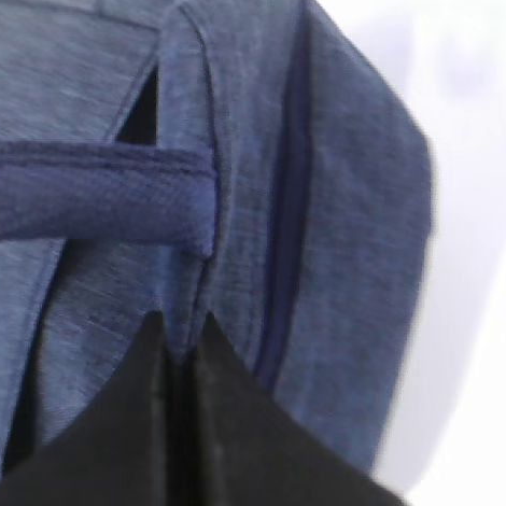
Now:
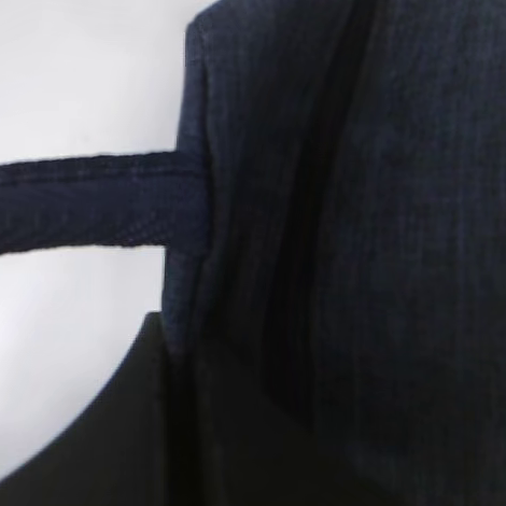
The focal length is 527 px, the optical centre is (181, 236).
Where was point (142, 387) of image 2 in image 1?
on the gripper
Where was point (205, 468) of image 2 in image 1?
on the gripper
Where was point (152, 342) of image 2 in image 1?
on the gripper
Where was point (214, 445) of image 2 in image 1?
on the gripper
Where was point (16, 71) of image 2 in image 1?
out of view
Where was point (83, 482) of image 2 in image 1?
on the gripper
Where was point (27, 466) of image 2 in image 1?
on the gripper
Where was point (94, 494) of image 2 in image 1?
on the gripper
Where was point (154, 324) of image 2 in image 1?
on the gripper
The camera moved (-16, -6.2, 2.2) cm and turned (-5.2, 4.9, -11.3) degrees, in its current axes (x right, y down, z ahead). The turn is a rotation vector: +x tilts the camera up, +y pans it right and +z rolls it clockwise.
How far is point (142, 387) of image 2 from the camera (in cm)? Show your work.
Same point in image 1: it moves with the camera, so can't triangulate
Depth by eye ≈ 8.7 cm
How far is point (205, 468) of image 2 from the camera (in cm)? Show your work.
Same point in image 1: it moves with the camera, so can't triangulate
Depth by eye ≈ 6.5 cm
